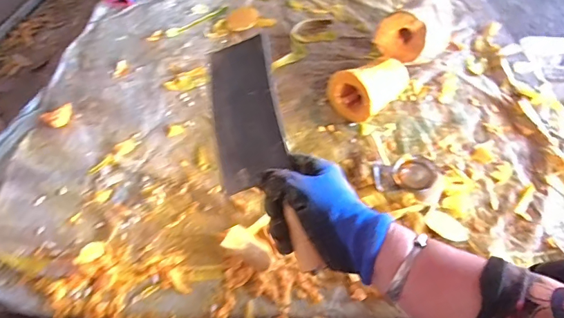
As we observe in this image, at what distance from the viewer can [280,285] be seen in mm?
548

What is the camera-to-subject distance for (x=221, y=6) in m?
0.97

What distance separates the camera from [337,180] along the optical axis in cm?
38.9

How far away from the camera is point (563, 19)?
5.276 ft

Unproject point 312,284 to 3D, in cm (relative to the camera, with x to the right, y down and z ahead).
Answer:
(4.1, 17.1, 55.3)

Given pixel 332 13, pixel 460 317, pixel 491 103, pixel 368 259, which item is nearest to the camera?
pixel 460 317

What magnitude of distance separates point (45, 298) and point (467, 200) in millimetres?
625

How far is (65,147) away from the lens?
0.67 metres

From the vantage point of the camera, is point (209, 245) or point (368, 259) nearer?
point (368, 259)

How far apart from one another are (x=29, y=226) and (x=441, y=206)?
0.62 meters

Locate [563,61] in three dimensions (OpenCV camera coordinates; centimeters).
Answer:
(71.8, -24.9, 103.6)

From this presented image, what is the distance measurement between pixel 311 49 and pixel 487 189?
1.485 ft

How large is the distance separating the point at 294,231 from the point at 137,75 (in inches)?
21.56

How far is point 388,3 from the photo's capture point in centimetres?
102.0

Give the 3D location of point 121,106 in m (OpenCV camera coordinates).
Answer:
(-0.293, -0.095, 0.741)

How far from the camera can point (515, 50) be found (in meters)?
0.94

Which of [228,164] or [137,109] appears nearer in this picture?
[228,164]

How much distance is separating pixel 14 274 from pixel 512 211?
722 millimetres

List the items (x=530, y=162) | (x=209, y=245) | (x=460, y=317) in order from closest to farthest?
(x=460, y=317) → (x=209, y=245) → (x=530, y=162)

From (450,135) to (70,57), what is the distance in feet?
2.48

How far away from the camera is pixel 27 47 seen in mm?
1324

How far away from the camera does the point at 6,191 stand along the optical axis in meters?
0.61

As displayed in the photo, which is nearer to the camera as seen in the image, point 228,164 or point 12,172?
point 228,164
